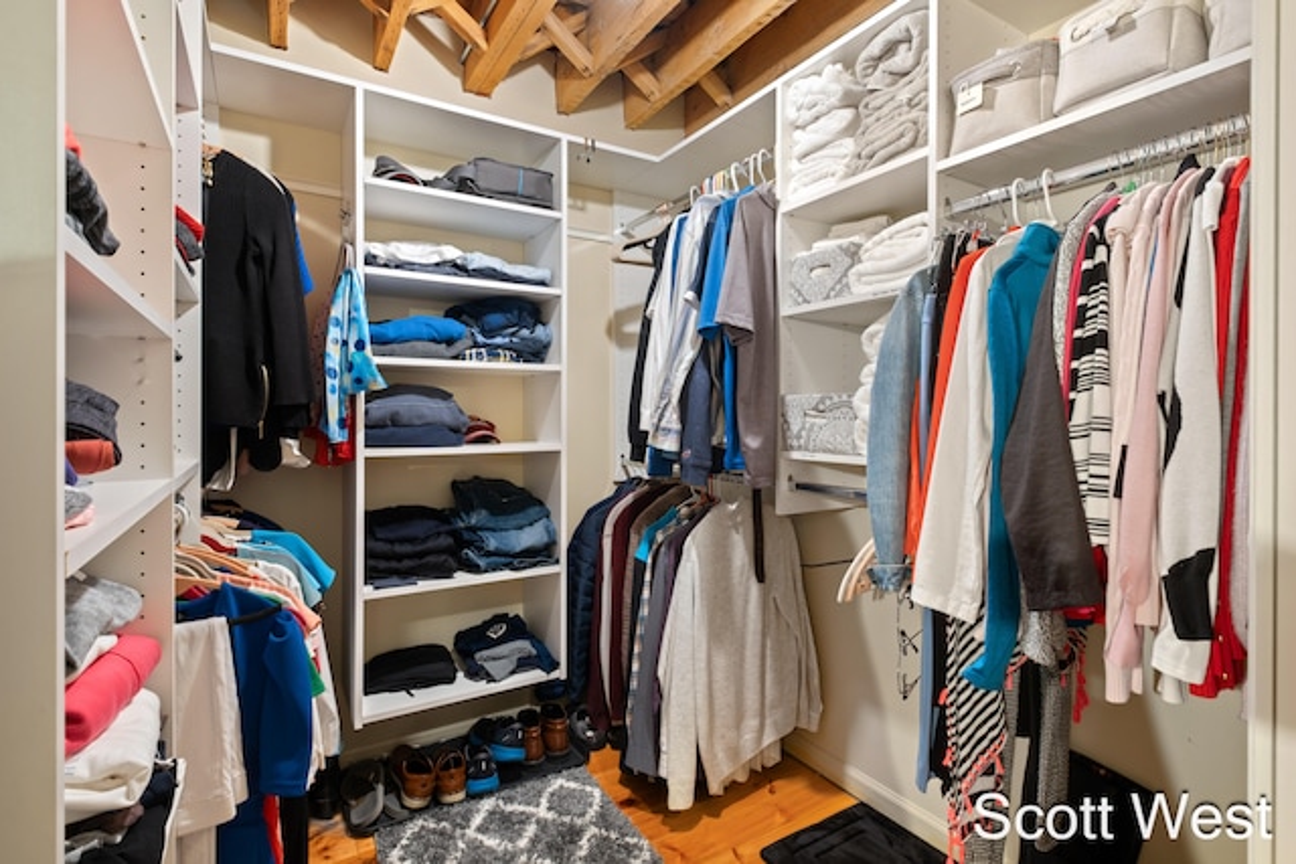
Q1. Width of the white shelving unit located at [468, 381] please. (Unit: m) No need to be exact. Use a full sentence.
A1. For the white shelving unit located at [468, 381], the width is 0.6 metres.

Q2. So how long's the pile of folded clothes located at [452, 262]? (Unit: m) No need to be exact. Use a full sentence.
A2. The estimate for the length of the pile of folded clothes located at [452, 262] is 0.5 metres.

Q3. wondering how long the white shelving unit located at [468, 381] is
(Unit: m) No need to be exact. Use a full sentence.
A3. The object referred to as the white shelving unit located at [468, 381] is roughly 1.9 metres long.

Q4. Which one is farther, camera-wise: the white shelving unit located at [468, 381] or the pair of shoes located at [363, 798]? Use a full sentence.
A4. Out of the white shelving unit located at [468, 381] and the pair of shoes located at [363, 798], the one further from the camera is the white shelving unit.

